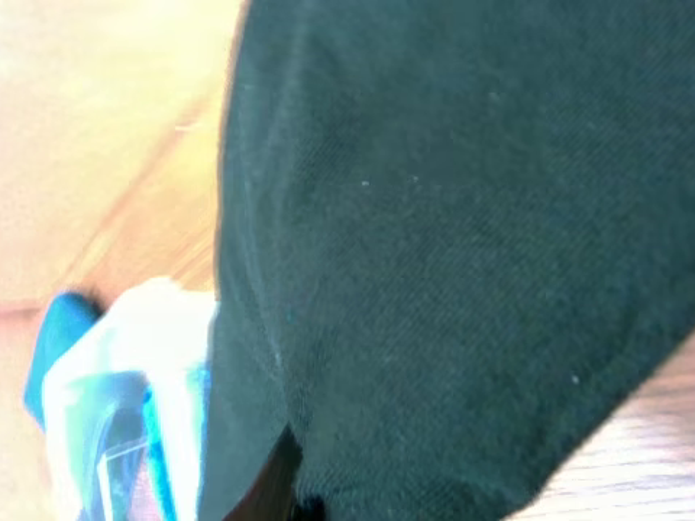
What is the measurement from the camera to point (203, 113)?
54.5 cm

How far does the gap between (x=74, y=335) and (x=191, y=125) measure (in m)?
0.373

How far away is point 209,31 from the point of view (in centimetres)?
47.1

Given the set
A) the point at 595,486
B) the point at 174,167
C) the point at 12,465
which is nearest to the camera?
the point at 595,486

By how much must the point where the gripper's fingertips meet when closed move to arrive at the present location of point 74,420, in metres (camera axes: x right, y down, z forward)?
(-0.279, 0.128, 0.384)

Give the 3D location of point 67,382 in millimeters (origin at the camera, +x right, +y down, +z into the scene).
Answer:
(-288, 126, 485)

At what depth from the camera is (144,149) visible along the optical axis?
622 mm

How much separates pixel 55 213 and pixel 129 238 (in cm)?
13.2

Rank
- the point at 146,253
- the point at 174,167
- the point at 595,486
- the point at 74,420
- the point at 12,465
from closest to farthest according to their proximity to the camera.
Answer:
the point at 595,486 < the point at 74,420 < the point at 174,167 < the point at 146,253 < the point at 12,465

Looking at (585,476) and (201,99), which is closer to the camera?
(585,476)

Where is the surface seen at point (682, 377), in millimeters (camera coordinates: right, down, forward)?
(163, 57, 223)

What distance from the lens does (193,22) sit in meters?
0.458

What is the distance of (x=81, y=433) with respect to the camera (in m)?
0.479

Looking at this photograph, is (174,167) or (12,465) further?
(12,465)

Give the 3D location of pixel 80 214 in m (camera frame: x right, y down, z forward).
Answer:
(-0.414, -0.071, 0.731)

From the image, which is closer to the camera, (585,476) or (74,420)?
(585,476)

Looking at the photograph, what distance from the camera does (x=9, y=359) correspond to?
90.8cm

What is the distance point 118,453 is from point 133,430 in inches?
1.03

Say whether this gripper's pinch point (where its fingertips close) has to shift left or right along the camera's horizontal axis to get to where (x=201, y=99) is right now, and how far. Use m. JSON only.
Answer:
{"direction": "left", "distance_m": 0.171}

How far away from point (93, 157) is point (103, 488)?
0.399 metres

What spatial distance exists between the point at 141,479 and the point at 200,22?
0.469 meters

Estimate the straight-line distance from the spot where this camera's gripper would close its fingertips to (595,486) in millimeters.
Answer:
221

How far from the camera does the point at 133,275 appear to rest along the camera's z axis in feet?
2.197

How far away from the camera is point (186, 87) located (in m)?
0.537

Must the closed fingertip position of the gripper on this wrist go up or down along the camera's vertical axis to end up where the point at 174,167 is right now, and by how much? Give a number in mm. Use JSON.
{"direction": "up", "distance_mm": 152}

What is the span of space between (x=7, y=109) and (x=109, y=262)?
28.5 cm

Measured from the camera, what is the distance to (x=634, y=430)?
9.32 inches
